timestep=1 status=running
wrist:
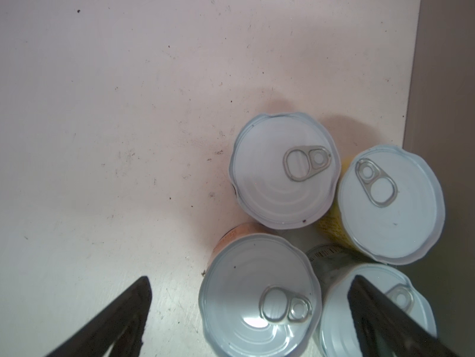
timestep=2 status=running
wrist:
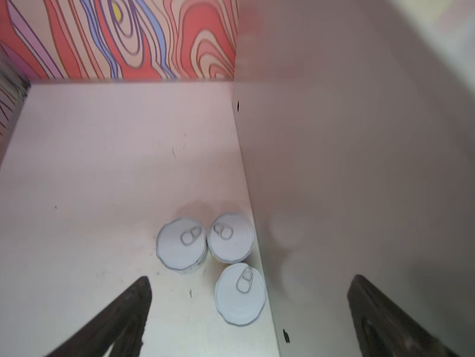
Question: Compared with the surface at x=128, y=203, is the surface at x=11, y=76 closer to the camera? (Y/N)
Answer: N.

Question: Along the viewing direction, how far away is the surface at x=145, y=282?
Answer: That's 10 centimetres.

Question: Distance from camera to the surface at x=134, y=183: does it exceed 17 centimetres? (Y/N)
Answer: Y.

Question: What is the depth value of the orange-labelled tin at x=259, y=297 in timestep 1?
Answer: The orange-labelled tin at x=259, y=297 in timestep 1 sits about 12 centimetres away.

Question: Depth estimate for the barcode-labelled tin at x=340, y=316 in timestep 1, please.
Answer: Estimated at 12 centimetres.

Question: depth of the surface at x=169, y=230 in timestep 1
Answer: Looks like 18 centimetres.

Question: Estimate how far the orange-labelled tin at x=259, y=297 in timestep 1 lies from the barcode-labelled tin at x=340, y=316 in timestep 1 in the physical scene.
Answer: Estimated: 5 centimetres.

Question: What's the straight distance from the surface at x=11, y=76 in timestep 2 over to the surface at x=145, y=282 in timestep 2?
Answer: It's about 67 centimetres.

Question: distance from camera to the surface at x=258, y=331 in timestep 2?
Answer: The surface at x=258, y=331 in timestep 2 sits about 32 centimetres away.

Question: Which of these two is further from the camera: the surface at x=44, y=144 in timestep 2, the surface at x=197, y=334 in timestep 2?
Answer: My answer is the surface at x=44, y=144 in timestep 2.

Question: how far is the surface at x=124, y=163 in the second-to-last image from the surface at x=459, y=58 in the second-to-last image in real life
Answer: I'd say 30 centimetres.

